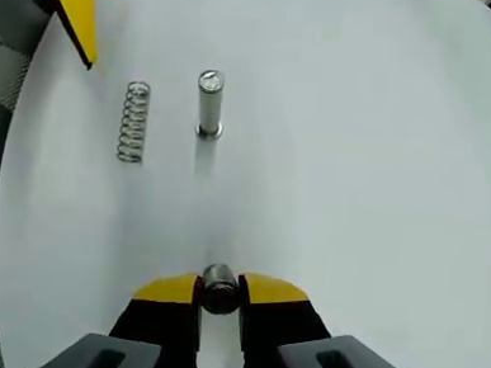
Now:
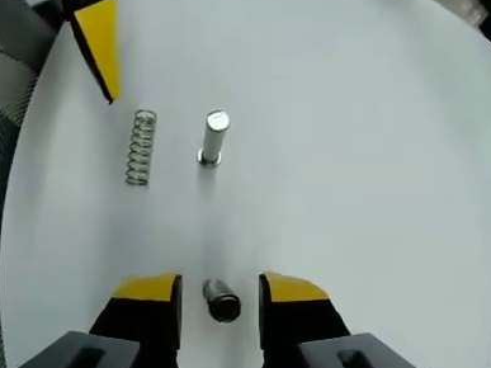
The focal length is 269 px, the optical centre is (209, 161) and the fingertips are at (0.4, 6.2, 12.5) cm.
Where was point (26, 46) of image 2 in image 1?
[19, 33]
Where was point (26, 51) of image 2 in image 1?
[19, 38]
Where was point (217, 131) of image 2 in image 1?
[211, 92]
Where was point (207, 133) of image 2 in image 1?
[201, 97]
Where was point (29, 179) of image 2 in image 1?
[20, 165]
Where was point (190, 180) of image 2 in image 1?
[188, 155]
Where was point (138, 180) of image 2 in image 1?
[130, 157]
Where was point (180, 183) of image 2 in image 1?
[177, 158]
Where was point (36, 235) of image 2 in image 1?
[27, 224]
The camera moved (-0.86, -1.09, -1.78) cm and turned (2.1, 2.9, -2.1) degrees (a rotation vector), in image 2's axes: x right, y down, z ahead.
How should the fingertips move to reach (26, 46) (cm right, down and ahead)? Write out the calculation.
Match in image 1: (19, 33)
Lens distortion: too large to triangulate
Depth ~ 20.0 cm
Right of the camera ~ -17.9 cm
Down from the camera ~ -11.3 cm
Offset = (right, down, depth) - fingertips = (-17.9, -11.3, 20.0) - (0.4, 6.2, 12.5) = (-18.3, -17.5, 7.5) cm
If I closed now, would that point be between the fingertips? no
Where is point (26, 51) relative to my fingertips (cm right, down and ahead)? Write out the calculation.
Match in image 1: (19, 38)
Lens distortion: too large to triangulate
Depth ~ 20.3 cm
Right of the camera ~ -18.0 cm
Down from the camera ~ -10.8 cm
Offset = (right, down, depth) - fingertips = (-18.0, -10.8, 20.3) - (0.4, 6.2, 12.5) = (-18.4, -17.0, 7.8) cm
If I closed now, would that point be between the fingertips? no
